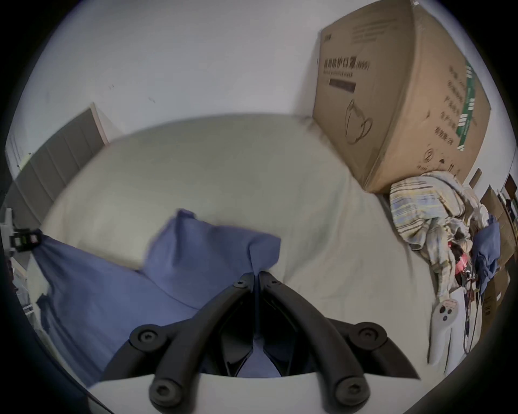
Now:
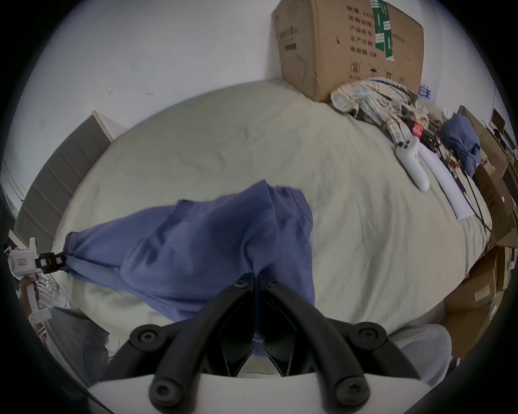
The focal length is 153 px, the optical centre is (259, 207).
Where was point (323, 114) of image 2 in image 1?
[380, 240]
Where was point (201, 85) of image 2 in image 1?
[214, 104]
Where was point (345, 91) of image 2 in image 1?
[412, 198]
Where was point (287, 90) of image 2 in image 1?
[326, 152]
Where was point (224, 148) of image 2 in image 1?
hidden
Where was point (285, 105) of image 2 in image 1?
[329, 202]
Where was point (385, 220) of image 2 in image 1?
out of view
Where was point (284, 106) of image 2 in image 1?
[327, 203]
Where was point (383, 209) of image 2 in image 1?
out of view
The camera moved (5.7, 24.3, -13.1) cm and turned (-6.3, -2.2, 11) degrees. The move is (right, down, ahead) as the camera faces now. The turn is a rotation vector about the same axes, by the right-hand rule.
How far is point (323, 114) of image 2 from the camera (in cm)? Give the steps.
Match in image 1: (380, 240)
Lens distortion: too large to triangulate
Estimated depth ≈ 33.9 cm
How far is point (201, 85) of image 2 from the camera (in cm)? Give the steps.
Match in image 1: (214, 104)
Lens distortion: too large to triangulate
Estimated depth ≈ 76.1 cm
